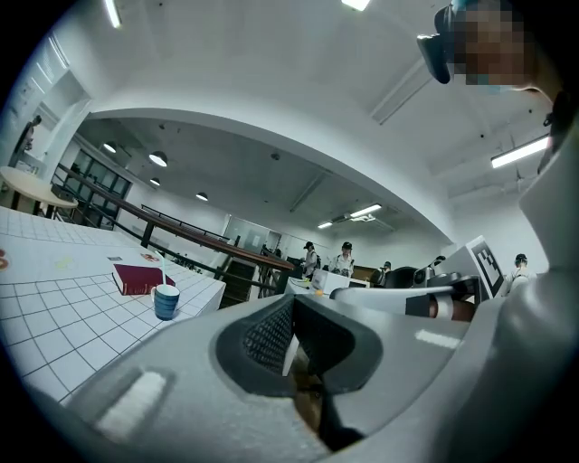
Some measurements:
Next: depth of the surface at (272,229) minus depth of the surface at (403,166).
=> around 11.9 feet
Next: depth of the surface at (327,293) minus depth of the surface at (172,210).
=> around -10.4 feet
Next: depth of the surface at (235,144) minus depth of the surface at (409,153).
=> around 4.3 feet
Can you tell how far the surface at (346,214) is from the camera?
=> around 14.1 feet
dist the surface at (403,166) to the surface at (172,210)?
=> around 23.8 feet
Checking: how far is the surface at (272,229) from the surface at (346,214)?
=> around 9.0 feet
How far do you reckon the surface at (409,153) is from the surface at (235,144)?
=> around 12.6 feet
